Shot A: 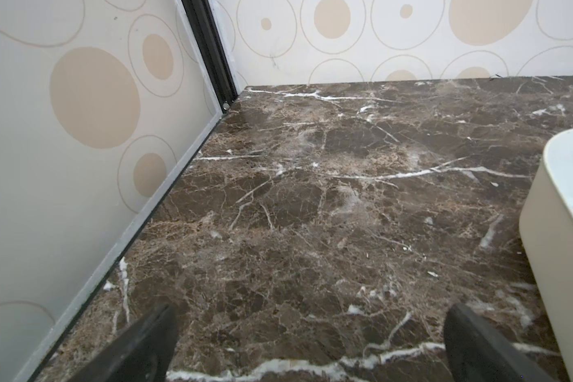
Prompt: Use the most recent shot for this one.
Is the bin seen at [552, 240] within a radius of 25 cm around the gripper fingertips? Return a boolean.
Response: True

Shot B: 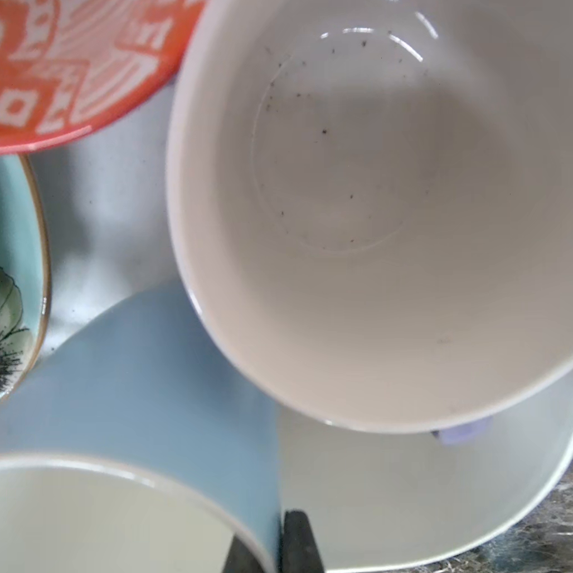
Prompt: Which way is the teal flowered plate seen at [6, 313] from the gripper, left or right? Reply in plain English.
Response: I'd say left.

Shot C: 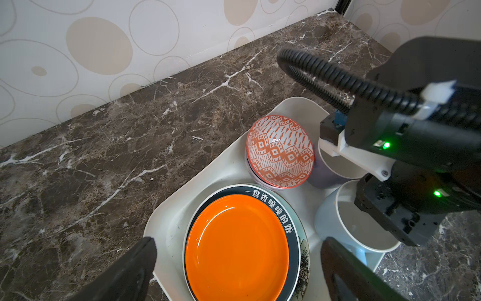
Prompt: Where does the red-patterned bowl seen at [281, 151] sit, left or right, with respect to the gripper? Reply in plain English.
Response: The answer is right.

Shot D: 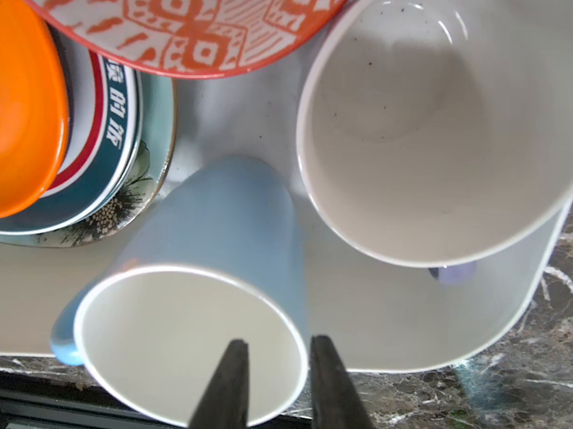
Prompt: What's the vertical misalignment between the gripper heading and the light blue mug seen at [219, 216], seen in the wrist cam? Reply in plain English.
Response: Jog 2.1 cm up.

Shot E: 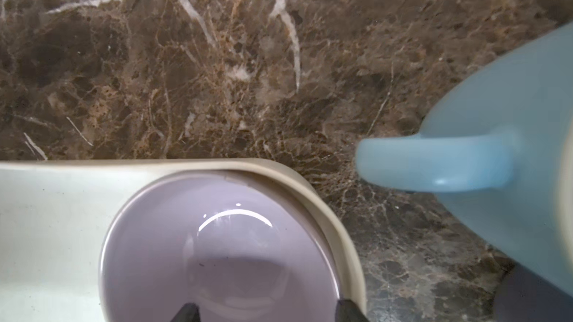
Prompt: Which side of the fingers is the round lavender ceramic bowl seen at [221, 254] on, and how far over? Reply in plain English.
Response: Looks like 2.7 cm to the left.

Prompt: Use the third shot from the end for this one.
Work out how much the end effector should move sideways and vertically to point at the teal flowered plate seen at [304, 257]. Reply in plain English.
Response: Correction is 10.8 cm to the right and 17.8 cm down.

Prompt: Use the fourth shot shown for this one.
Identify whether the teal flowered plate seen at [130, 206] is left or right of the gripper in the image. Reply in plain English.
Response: Left.

